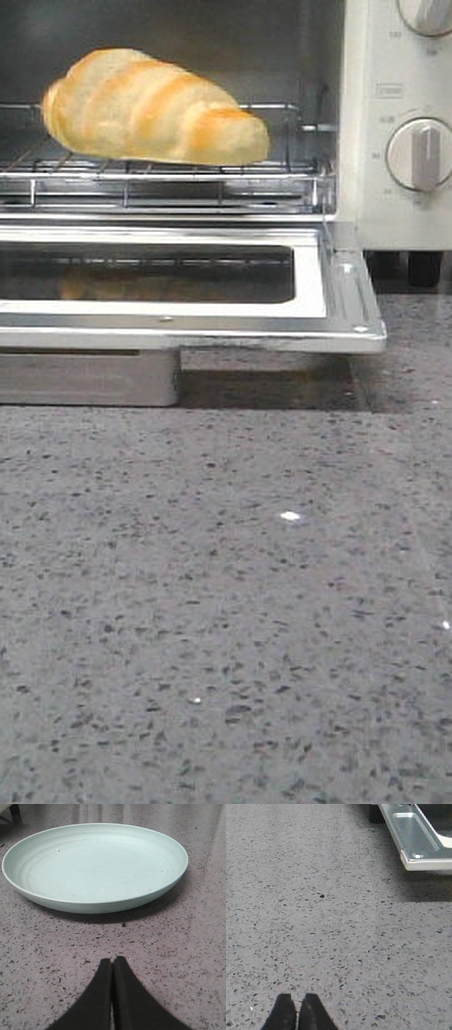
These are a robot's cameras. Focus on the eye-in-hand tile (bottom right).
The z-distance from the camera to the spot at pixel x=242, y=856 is 32.4 cm.
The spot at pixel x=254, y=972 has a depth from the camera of 19.4 cm.
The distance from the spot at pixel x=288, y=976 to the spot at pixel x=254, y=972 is 2.0 cm.
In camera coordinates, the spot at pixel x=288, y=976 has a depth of 19.2 cm.
